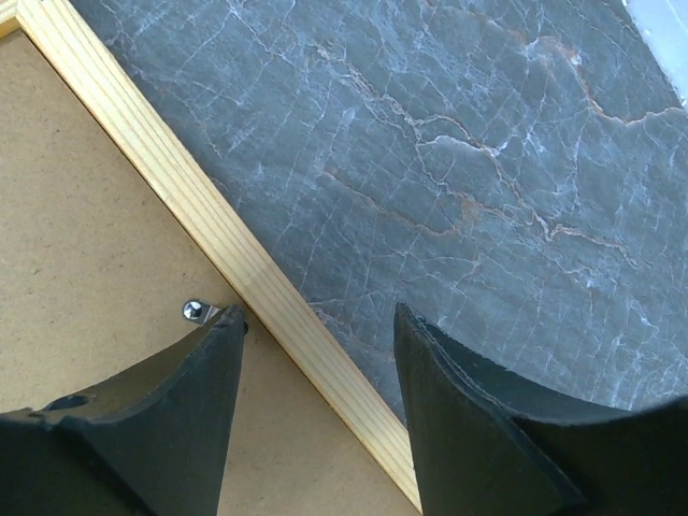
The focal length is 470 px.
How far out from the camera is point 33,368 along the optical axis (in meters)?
0.132

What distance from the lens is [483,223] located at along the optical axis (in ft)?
0.670

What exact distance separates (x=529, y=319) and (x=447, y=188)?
73 mm

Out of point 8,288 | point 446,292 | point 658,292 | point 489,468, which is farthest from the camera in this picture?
point 658,292

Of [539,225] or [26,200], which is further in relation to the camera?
[539,225]

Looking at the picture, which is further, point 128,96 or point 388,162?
point 388,162

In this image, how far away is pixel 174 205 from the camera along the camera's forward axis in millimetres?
139

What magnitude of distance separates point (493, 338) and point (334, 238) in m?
0.087

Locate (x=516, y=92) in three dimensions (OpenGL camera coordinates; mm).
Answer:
(76, 73, -209)

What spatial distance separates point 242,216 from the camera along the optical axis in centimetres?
16.5

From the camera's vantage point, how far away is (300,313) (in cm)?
15.8

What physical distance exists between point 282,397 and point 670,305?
0.214 metres

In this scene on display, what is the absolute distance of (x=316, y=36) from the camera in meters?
0.173

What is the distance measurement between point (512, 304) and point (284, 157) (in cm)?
12.1

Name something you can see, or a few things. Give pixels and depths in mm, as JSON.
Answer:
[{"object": "small metal clip", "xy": [195, 312], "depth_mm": 151}]

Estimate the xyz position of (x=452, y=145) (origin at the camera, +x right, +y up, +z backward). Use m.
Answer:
(0.045, 0.047, -0.197)

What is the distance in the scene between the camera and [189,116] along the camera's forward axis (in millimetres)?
157

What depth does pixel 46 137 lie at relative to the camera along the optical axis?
0.430 ft
